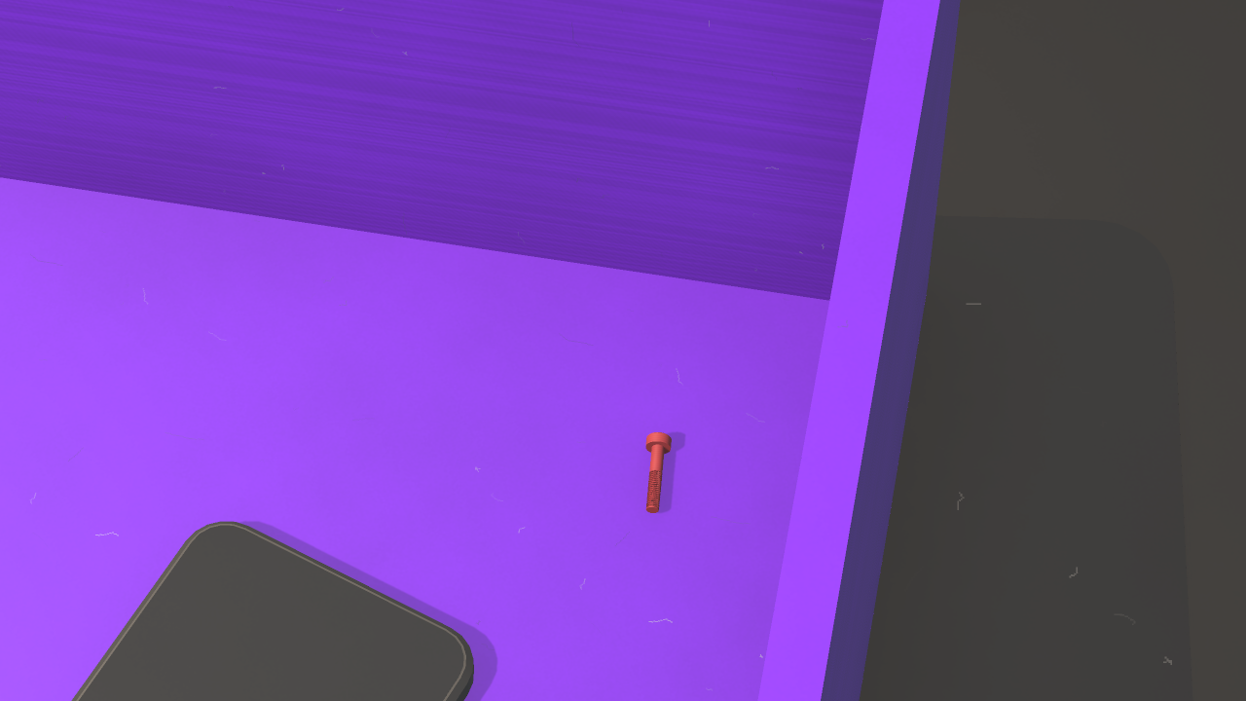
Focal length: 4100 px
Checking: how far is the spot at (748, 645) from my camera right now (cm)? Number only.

90.0

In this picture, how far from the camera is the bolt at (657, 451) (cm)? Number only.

92.2

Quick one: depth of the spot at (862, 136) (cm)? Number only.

70.8

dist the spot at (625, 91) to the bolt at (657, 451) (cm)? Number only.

8.4

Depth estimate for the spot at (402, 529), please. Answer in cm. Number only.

91.6

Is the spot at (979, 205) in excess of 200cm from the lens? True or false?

False

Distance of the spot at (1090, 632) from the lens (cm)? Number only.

90.6

